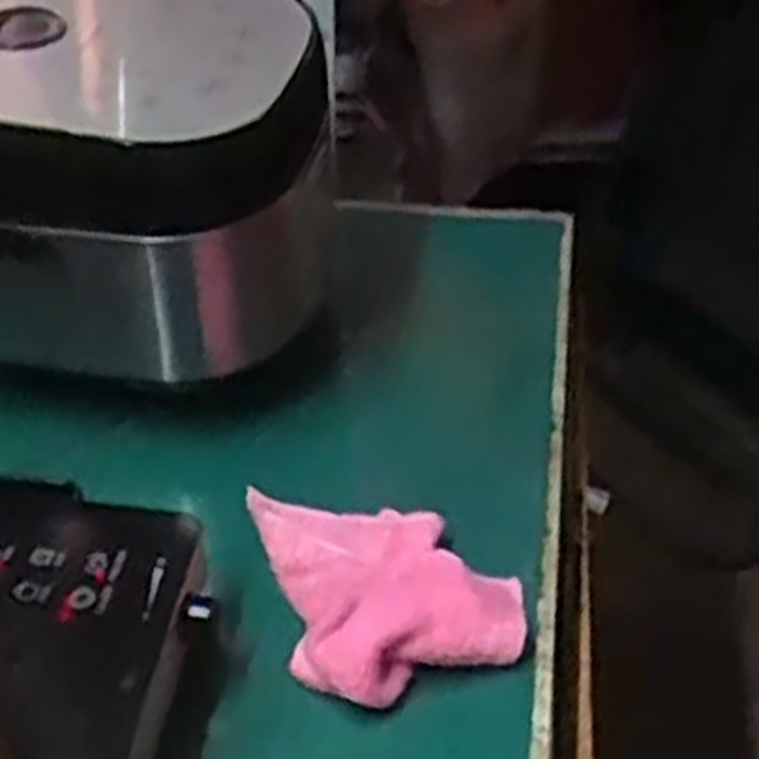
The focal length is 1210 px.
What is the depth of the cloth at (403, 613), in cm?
74.9
